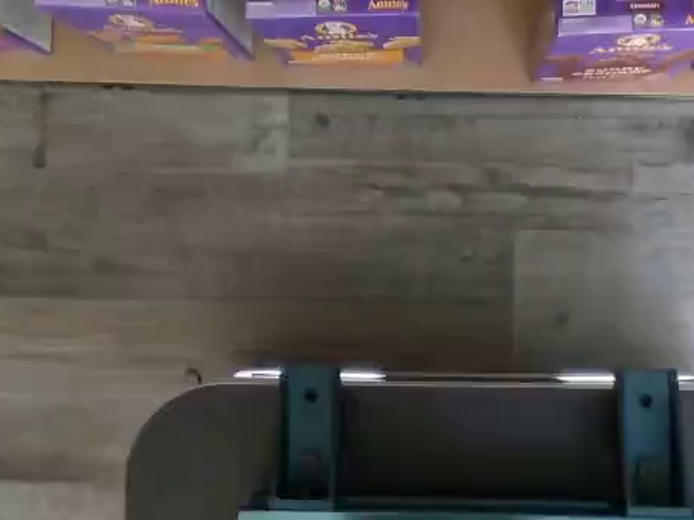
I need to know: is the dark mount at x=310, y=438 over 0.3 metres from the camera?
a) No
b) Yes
b) Yes
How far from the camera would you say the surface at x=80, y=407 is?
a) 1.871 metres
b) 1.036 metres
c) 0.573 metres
b) 1.036 metres
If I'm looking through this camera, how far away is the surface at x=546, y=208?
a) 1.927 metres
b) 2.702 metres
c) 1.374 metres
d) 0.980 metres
d) 0.980 metres
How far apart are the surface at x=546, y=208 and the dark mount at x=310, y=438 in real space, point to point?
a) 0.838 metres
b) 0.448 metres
b) 0.448 metres
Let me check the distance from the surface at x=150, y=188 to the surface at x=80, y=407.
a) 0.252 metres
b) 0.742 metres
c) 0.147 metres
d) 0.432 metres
a) 0.252 metres
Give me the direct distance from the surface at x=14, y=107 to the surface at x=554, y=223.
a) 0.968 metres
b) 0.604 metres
b) 0.604 metres
